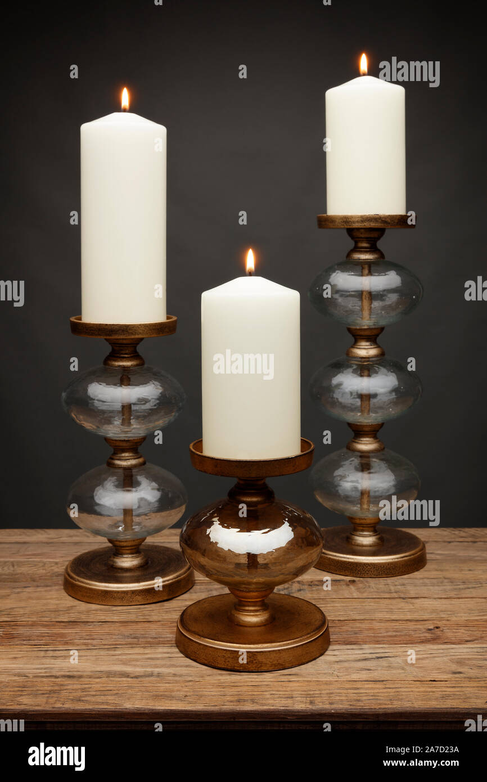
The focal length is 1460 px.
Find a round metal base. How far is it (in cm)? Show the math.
Pixel: (252, 642)
Endpoints: (176, 636), (329, 634)
Size in pixels = √((329 - 176)² + (636 - 634)²) = 153 px
Real size ≈ 11.1 cm
Depth = focal length · real size / size in pixels = 1460 · 11.1 / 153 = 105.9 cm
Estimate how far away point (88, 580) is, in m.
1.171
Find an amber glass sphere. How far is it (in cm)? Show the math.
Pixel: (251, 539)
Endpoints: (180, 538), (321, 541)
Size in pixels = √((321 - 180)² + (541 - 538)²) = 141 px
Real size ≈ 10.1 cm
Depth = focal length · real size / size in pixels = 1460 · 10.1 / 141 = 104.6 cm
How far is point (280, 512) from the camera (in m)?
1.062
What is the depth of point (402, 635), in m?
1.098
